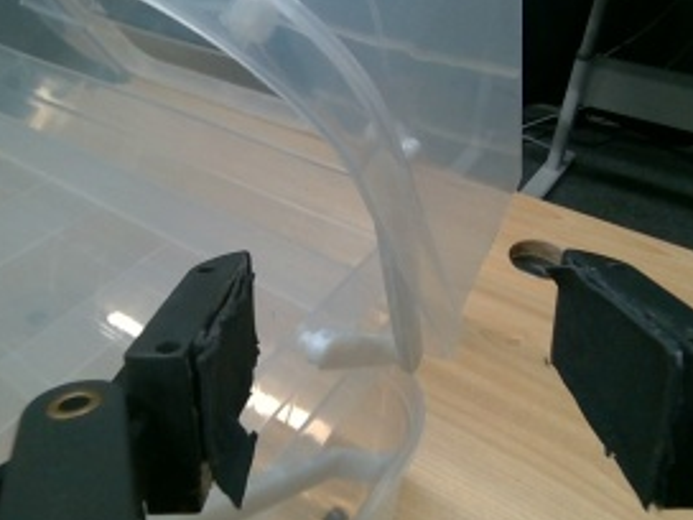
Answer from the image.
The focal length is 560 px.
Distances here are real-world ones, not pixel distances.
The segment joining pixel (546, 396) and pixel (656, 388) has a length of 289 millimetres.
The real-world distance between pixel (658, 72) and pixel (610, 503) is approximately 1539 millimetres.
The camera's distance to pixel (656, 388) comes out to 73 millimetres.
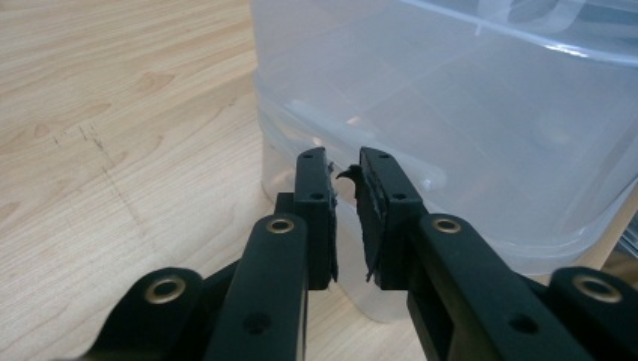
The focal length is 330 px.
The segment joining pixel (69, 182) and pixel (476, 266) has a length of 310 millimetres.
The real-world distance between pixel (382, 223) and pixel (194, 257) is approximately 211 millimetres.
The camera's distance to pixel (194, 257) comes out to 255 millimetres.
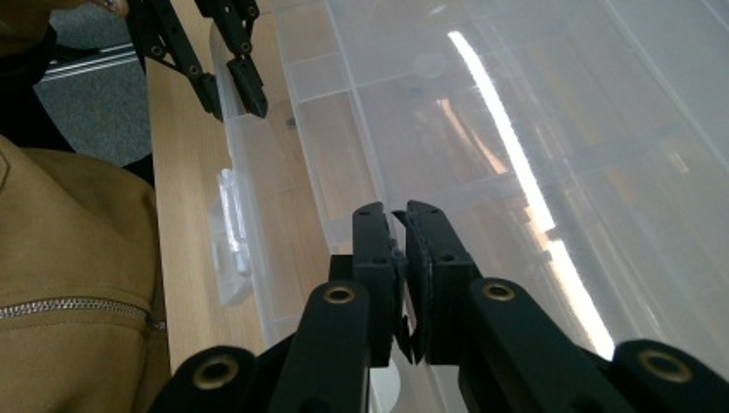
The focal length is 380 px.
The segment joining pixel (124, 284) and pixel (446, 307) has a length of 261 millimetres.
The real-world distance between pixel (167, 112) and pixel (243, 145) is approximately 175 millimetres.
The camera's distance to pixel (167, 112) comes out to 354 millimetres.
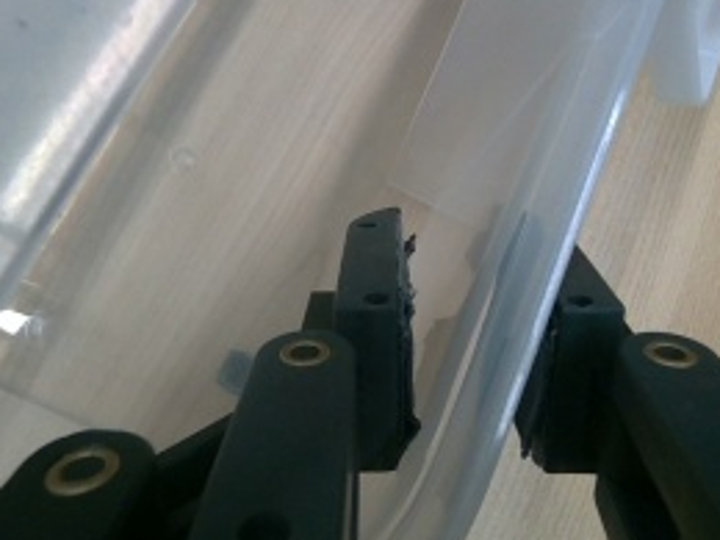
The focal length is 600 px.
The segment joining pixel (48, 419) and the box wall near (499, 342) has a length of 123 millimetres.
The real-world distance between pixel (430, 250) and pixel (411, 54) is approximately 62 millimetres.
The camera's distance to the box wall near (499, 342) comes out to 84 millimetres.
